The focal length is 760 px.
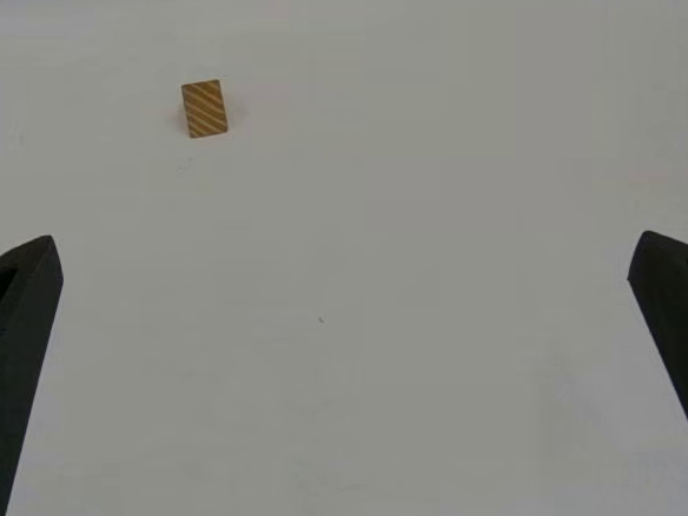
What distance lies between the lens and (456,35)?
560mm

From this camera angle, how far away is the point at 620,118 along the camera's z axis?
0.480 m

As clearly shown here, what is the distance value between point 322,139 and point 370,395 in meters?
0.194

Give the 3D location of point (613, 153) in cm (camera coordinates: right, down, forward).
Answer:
(15.6, -6.0, 45.6)

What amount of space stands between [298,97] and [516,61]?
0.152m

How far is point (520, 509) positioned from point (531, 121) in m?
0.264

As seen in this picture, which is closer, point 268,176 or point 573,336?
point 573,336

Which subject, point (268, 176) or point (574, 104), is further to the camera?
point (574, 104)

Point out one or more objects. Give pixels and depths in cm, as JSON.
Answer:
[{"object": "triangular block", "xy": [205, 110], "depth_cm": 48.3}]

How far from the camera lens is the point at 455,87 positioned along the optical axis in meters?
0.512

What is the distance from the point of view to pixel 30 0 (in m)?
0.632

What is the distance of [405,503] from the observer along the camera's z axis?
30.1cm

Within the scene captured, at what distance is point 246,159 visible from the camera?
0.466 m

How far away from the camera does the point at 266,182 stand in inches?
17.71

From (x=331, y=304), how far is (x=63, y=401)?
0.444ft

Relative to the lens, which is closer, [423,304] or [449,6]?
[423,304]

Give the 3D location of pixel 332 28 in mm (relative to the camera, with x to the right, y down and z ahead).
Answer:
(-9, -171, 576)

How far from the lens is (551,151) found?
46.0 cm
